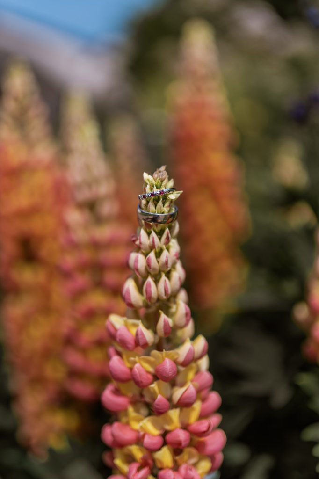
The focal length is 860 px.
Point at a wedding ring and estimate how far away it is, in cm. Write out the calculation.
Pixel: (157, 216)
Edges: (137, 215), (177, 217)
Size in the image = √((177 − 137)² + (217 − 215)²) = 40 px
True size ≈ 2.0 cm
Depth = focal length × true size ÷ size in the image = 860 × 2.0 ÷ 40 = 43.0 cm
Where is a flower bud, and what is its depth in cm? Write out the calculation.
Pixel: (212, 443)
Edges: (198, 452), (224, 435)
Size in the image = √((224 − 198)² + (452 − 435)²) = 31 px
True size ≈ 1.7 cm
Depth = focal length × true size ÷ size in the image = 860 × 1.7 ÷ 31 = 47.2 cm
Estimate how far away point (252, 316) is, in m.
0.747
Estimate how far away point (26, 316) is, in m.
0.742
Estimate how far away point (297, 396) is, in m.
0.615
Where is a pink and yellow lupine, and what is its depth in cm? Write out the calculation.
Pixel: (90, 252)
Edges: (83, 97), (92, 401)
Size in the image = √((92 − 83)² + (401 − 97)²) = 304 px
True size ≈ 22.5 cm
Depth = focal length × true size ÷ size in the image = 860 × 22.5 ÷ 304 = 63.7 cm
